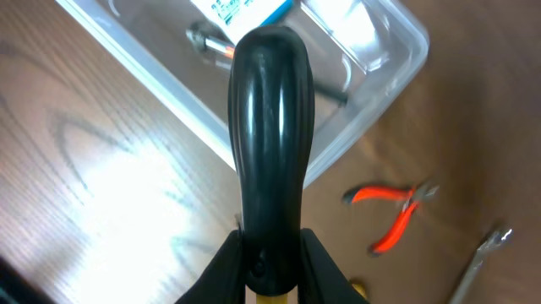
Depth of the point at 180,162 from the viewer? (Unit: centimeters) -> 32.0 cm.
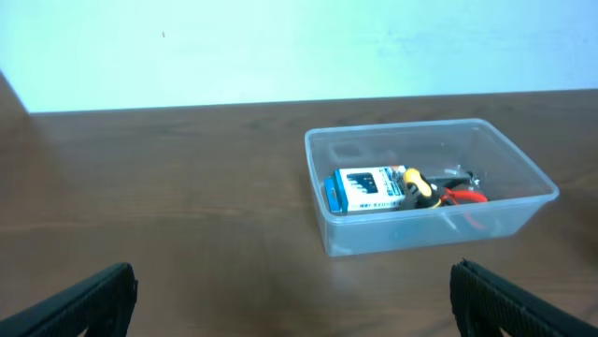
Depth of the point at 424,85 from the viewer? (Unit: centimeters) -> 74.2 cm.
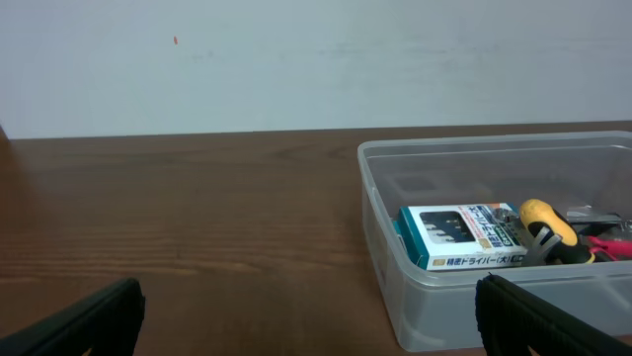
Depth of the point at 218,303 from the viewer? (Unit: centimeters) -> 28.8 cm.
